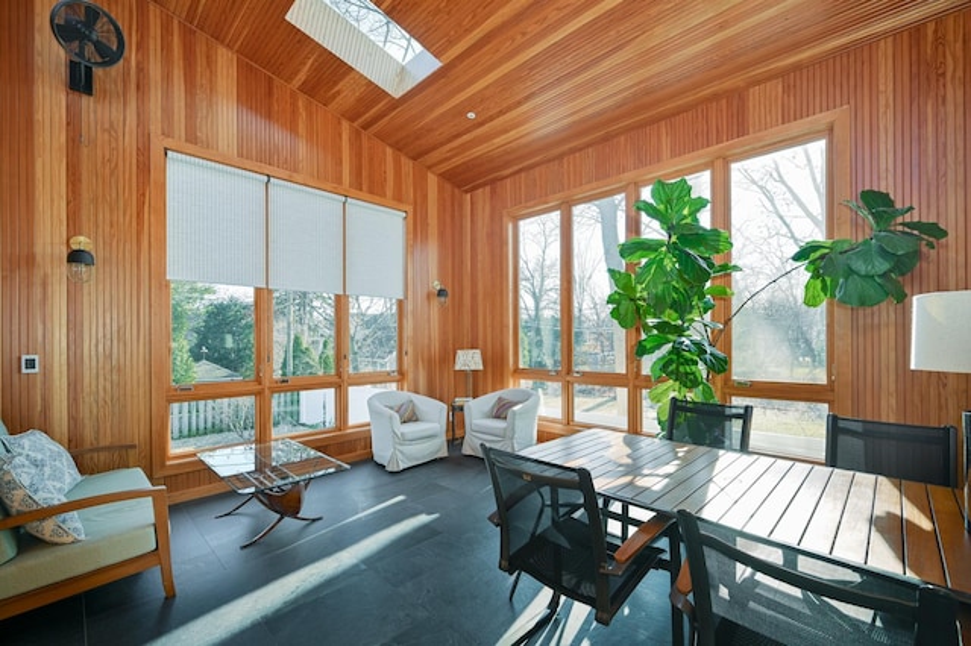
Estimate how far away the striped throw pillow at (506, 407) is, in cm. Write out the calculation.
Opposite edges: (494, 402), (522, 402)
Physical size ≈ 31.4 cm
Size in the image = 522 - 494 = 28 px
Focal length ≈ 410 px
Distance = focal length * physical size / size in the image = 410 * 31.4 / 28 = 459.8 cm
